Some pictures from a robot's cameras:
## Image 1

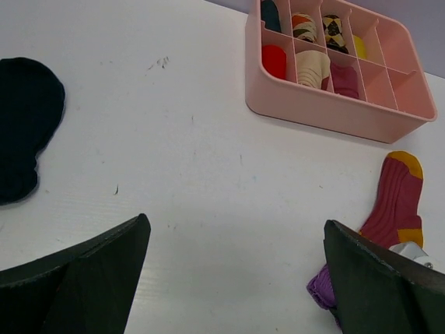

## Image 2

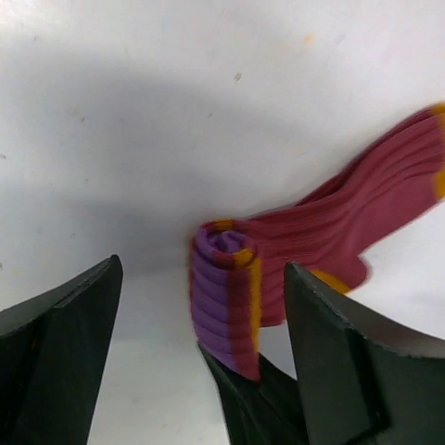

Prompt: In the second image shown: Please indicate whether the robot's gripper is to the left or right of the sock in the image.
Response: left

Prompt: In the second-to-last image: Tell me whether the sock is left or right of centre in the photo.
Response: left

